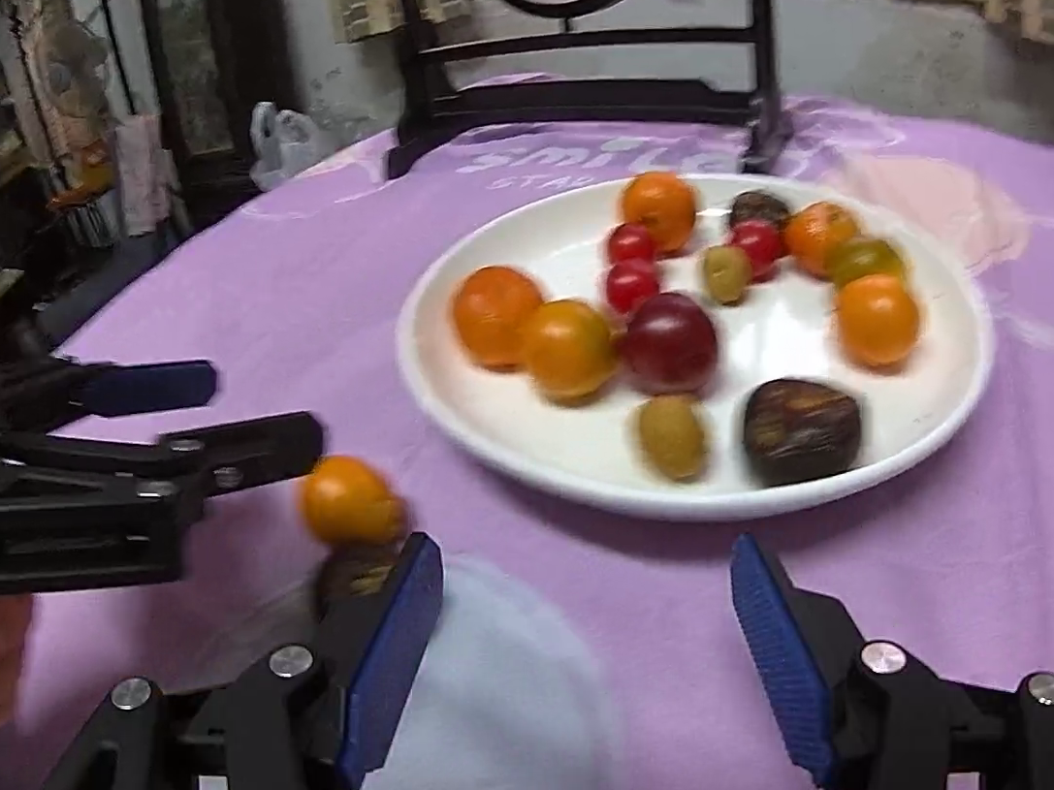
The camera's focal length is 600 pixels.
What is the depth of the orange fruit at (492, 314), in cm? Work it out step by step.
Real size ≈ 4.2 cm
Edge pixels: (475, 361), (510, 268)
Size in the image = sqrt((510 - 475)^2 + (361 - 268)^2) = 99 px
Depth = focal length * real size / size in the image = 600 * 4.2 / 99 = 25.5 cm
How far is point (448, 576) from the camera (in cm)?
18.7
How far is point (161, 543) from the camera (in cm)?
9.2
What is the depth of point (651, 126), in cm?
48.9
